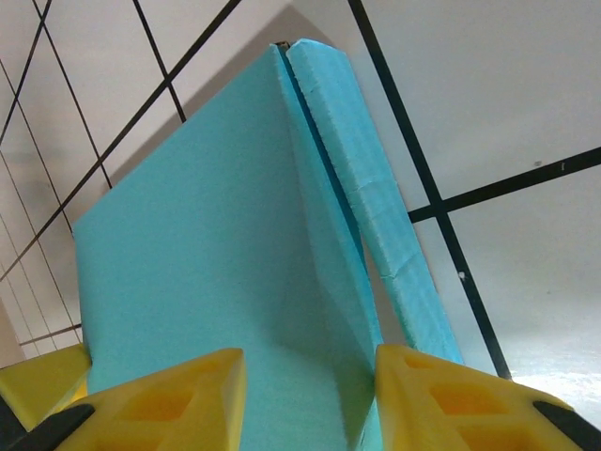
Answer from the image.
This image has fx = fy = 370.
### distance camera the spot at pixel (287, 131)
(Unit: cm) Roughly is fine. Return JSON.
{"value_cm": 12}

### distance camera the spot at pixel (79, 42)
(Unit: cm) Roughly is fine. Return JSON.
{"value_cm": 22}

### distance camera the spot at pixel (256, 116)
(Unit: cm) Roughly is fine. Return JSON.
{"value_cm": 12}

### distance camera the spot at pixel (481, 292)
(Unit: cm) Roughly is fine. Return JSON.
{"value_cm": 11}

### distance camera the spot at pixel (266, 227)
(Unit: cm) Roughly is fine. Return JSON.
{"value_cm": 13}

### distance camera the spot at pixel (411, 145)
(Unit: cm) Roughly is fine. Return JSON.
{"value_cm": 11}

